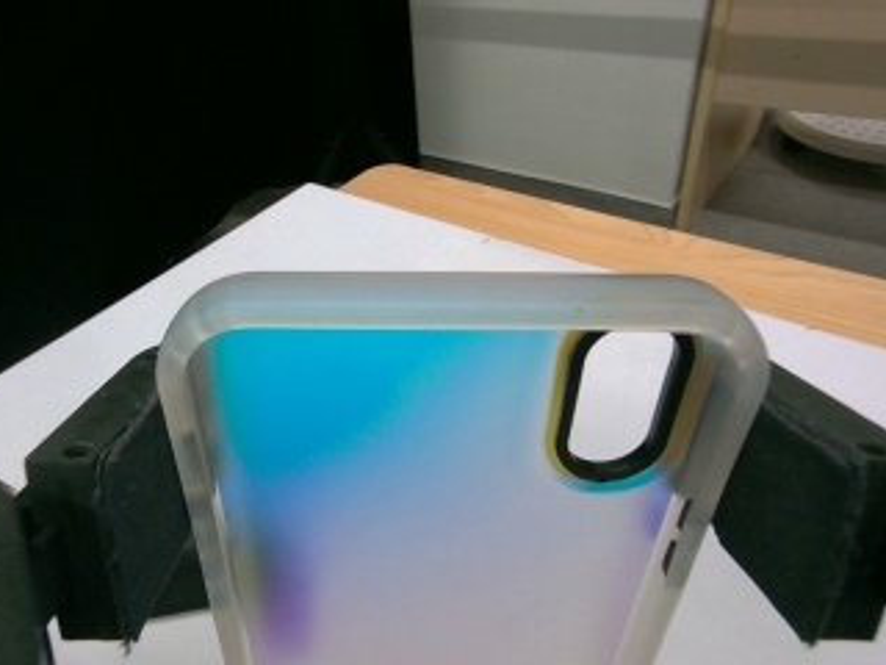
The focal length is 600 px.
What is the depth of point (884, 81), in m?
1.068
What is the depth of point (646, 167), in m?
1.428
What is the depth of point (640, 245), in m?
0.445
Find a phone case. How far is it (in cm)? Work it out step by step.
Location: (422, 536)
Opposite edges: (181, 469), (729, 469)
Apparent span = 729 − 181 = 548 px
Physical span ≈ 6.8 cm
Distance = focal length × physical span ÷ apparent span = 600 × 6.8 ÷ 548 = 7.4 cm
